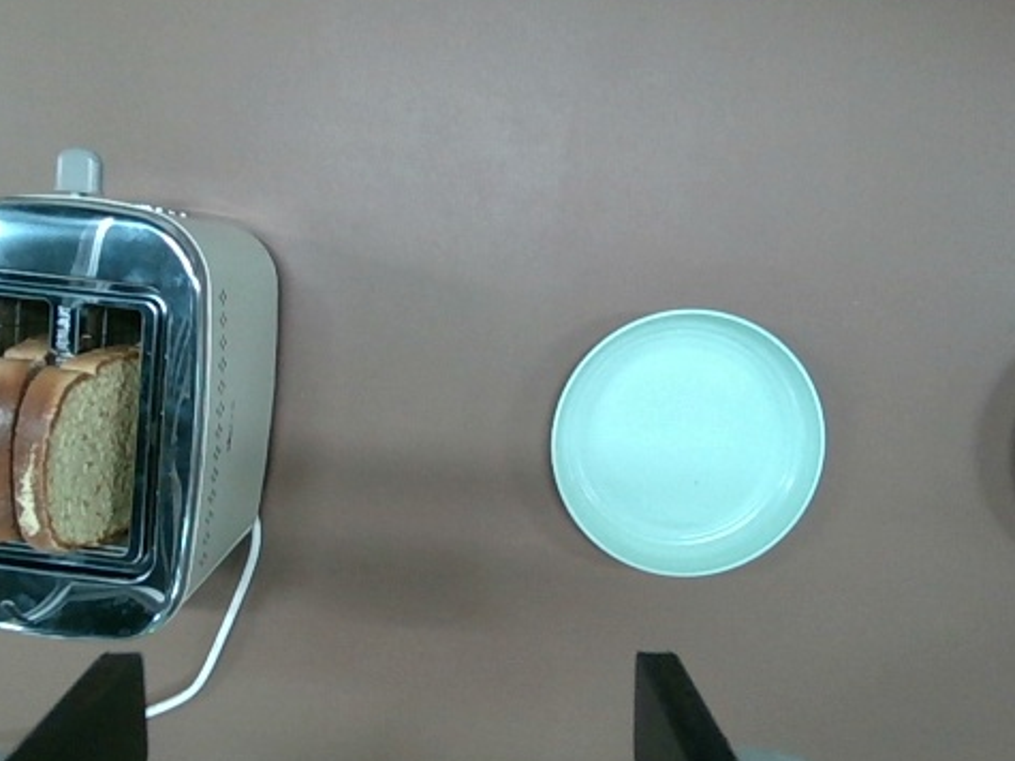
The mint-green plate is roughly twenty centimetres across.
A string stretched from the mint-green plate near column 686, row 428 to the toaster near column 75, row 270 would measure forty-three centimetres.
